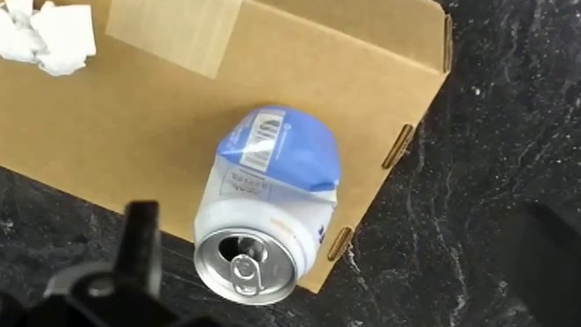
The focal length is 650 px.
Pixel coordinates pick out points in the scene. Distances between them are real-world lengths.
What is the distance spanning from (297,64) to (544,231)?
25.1cm

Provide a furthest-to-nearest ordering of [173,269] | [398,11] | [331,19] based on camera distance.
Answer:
[173,269]
[398,11]
[331,19]

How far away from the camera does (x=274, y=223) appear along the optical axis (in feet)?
1.050

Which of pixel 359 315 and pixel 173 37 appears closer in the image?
pixel 173 37

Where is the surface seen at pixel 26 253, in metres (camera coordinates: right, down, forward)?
(-0.290, 0.099, 0.683)

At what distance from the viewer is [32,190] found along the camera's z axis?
0.620 meters

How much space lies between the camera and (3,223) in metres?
0.661

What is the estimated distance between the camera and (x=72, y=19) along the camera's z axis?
0.366m

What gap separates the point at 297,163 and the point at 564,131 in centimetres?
21.0

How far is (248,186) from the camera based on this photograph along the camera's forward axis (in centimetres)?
34.3

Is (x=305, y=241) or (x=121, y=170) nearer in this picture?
(x=305, y=241)

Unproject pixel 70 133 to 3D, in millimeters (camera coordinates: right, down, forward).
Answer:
(-159, -22, 453)

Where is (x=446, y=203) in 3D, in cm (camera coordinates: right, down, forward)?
(12.1, 3.2, 53.2)

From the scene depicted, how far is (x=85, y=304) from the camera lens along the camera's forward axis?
0.107 m

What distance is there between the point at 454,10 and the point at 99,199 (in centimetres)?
28.7

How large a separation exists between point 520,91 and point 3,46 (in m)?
0.339

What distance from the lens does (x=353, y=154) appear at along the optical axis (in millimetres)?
419

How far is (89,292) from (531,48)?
393mm

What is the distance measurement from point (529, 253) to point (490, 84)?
12.64 inches

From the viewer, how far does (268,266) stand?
0.329 metres

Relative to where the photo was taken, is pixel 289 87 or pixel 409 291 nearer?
pixel 289 87

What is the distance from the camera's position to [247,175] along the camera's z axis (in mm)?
359

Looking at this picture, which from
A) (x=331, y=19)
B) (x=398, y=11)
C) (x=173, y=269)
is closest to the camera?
(x=331, y=19)
